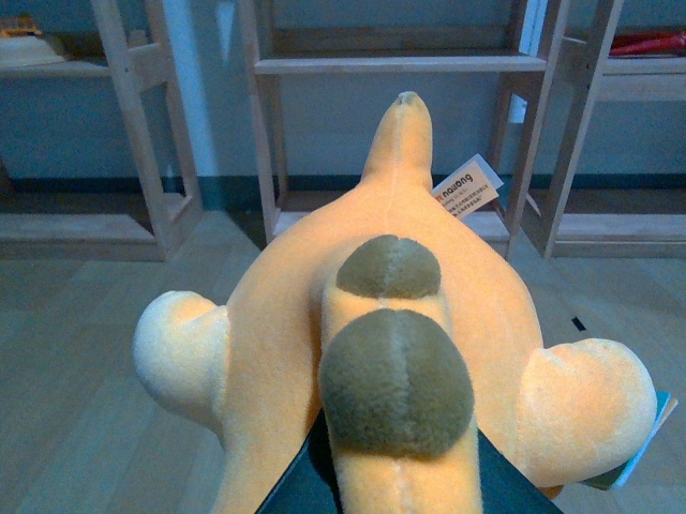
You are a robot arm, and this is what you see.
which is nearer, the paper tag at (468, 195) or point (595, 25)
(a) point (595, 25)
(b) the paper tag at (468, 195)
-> b
